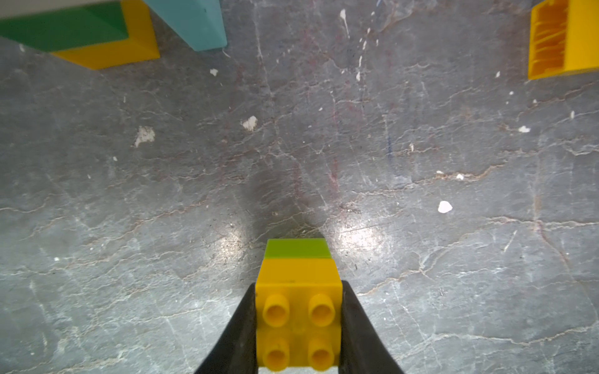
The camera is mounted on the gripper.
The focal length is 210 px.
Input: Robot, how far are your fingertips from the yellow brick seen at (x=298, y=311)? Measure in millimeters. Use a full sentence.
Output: Measured from the fingertips, the yellow brick seen at (x=298, y=311) is 23 millimeters away.
